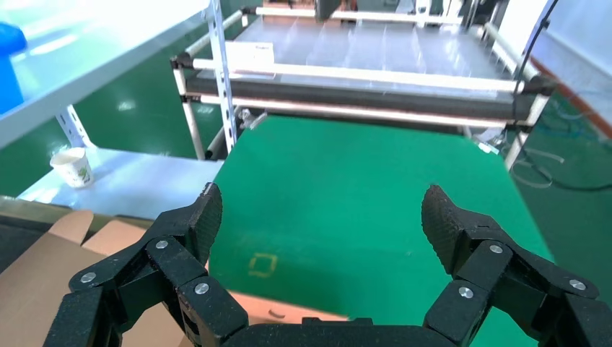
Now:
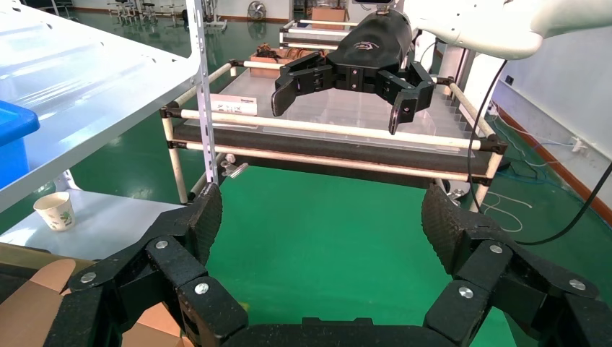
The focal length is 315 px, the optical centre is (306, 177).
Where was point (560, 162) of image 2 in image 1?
[598, 112]
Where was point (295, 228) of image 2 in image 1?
[322, 178]
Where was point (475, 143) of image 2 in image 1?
[517, 84]
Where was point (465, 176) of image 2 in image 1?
[503, 123]
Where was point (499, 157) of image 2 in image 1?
[545, 100]
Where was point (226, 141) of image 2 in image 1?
[243, 92]
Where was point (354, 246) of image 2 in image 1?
[387, 196]
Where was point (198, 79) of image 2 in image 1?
[210, 13]
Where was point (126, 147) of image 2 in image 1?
[140, 108]
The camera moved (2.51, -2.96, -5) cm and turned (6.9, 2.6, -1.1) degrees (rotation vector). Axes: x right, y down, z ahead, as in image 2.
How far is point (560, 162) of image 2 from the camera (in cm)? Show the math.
Same point in image 1: (598, 112)
Lens distortion: small
Corrected for the turn = (598, 112) rotated by (-6.9, -2.6, 1.1) degrees = (569, 158)
Shift in x = 569 - 560 = 9 px, too small to triangulate
Depth: about 224.7 cm
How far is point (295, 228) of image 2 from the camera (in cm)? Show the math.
Same point in image 1: (322, 178)
Lens distortion: small
Corrected for the turn = (322, 178) rotated by (-6.9, -2.6, 1.1) degrees = (307, 216)
Shift in x = 307 - 295 = 12 px
Pixels from centre = 307 - 306 = 1 px
Depth = (focal length * move right - pixels from centre * move ahead) / shift = (315 * 2.51 - 1 * (-5)) / 12 = (790.65 - (-5)) / 12 = 795.65 / 12 = 66.3 cm
